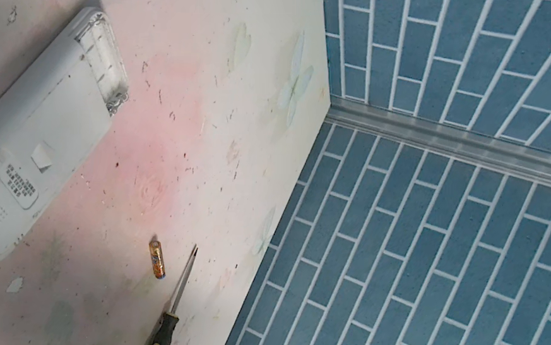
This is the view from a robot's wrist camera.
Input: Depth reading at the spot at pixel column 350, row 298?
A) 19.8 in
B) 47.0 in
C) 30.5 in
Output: C)
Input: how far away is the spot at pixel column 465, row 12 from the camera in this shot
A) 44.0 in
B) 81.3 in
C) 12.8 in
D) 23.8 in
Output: D)
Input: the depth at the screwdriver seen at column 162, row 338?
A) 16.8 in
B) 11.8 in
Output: A)
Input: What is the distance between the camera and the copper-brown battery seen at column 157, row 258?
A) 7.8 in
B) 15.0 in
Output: B)
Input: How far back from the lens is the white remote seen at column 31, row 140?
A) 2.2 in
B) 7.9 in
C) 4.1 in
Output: B)
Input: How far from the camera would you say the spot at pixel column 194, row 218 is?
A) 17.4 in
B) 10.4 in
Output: A)
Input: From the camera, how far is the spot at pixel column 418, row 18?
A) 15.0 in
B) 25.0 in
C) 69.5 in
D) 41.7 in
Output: B)
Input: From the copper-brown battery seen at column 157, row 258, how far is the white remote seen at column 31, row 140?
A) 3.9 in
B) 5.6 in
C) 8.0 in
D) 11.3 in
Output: C)
